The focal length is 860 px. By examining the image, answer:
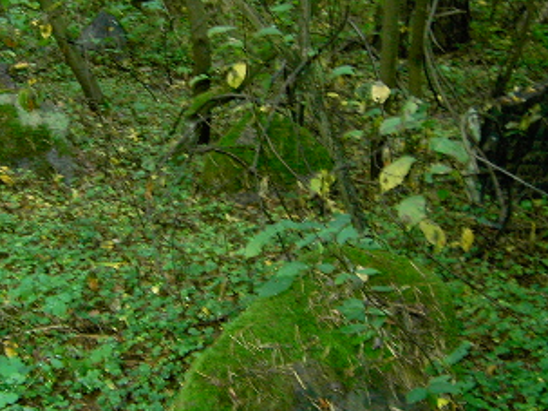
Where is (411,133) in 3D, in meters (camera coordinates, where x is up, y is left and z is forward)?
(0.38, -0.72, 4.68)

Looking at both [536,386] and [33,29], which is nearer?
[536,386]

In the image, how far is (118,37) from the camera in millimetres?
8874

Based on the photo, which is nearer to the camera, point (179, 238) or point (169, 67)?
point (179, 238)

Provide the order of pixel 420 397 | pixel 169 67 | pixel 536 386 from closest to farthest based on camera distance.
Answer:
pixel 420 397, pixel 536 386, pixel 169 67

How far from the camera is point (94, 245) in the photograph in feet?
18.0

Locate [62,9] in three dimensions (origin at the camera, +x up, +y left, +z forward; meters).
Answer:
(1.66, 1.79, 7.08)

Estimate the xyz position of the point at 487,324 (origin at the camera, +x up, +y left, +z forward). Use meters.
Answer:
(-0.67, -1.19, 5.04)

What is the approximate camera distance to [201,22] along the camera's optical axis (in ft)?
21.8

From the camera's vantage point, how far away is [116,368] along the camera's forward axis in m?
4.31

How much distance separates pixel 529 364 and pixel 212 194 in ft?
8.88

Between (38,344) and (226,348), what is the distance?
44.8 inches

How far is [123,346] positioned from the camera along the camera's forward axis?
14.7 feet

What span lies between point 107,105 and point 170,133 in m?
1.05

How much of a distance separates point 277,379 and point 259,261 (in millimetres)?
1649

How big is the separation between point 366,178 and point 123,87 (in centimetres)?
275

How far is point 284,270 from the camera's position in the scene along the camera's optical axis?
12.0ft

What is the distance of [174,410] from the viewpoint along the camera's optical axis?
3.74m

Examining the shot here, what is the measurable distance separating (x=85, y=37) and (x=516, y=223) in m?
4.57

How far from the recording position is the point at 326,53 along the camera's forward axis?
7583 mm

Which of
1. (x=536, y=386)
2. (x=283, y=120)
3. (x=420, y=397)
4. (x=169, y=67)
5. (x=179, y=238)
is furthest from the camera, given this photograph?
(x=169, y=67)

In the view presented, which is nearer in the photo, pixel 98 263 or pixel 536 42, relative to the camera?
pixel 98 263

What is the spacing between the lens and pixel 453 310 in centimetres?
427
